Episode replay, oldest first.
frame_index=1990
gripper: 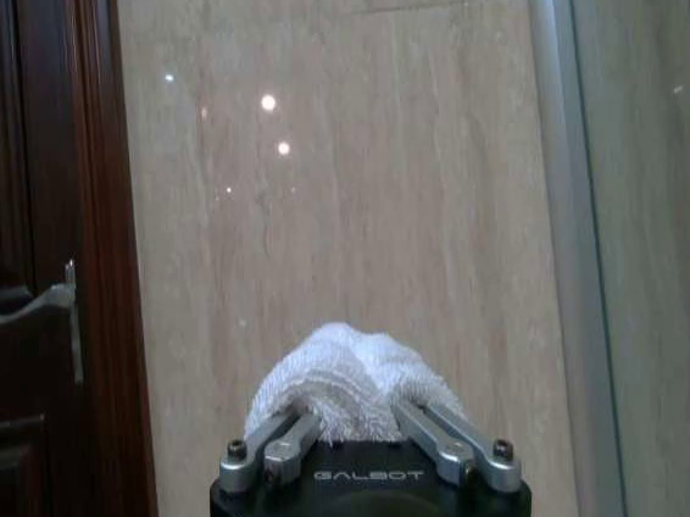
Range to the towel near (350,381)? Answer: 15.6 centimetres
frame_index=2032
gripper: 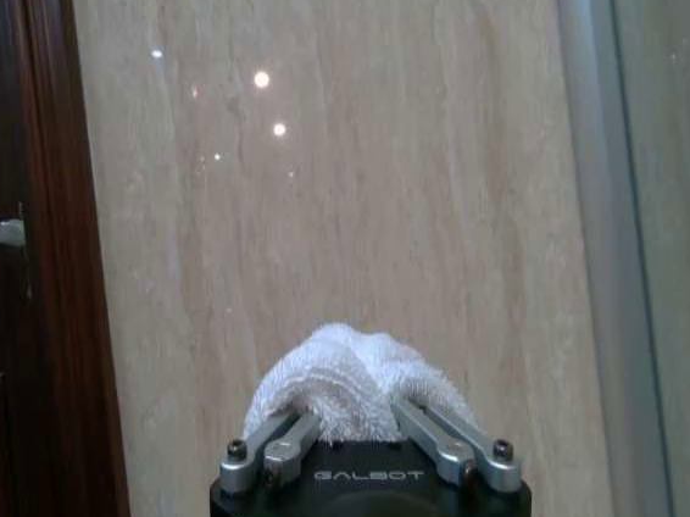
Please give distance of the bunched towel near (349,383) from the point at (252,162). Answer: 28.7 centimetres
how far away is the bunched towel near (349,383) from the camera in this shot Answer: 15.8 centimetres
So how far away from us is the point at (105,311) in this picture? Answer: 38.8 centimetres
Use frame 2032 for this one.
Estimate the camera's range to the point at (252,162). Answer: 40.5 centimetres
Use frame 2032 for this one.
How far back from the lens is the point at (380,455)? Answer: 14.1 centimetres
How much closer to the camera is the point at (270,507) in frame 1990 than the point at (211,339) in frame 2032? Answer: 28.4 centimetres
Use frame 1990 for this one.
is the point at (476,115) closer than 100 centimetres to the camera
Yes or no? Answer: yes
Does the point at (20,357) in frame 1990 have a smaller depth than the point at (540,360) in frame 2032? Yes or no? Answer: no
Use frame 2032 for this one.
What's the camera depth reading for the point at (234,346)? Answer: 39.8 centimetres
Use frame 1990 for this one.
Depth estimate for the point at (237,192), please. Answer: 47.1 centimetres
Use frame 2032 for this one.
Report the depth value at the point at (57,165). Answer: 38.0 centimetres
